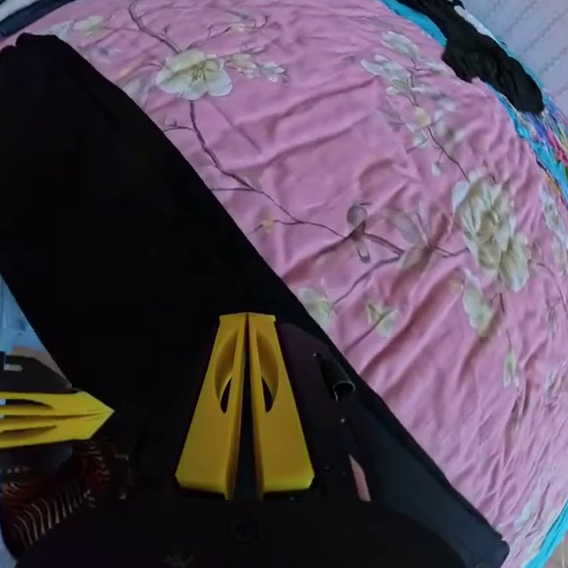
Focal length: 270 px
Please tell me the depth of the surface at (x=181, y=321) as seen from the camera. Measure in millimetres. Just the number.
177
What's the straight distance from the surface at (x=215, y=162) over to the surface at (x=183, y=220) (millimetres)? Just the number.
63
which is nearer, the surface at (x=380, y=368) or the surface at (x=117, y=215)
surface at (x=117, y=215)
farther from camera: the surface at (x=183, y=220) or the surface at (x=407, y=303)?
surface at (x=407, y=303)
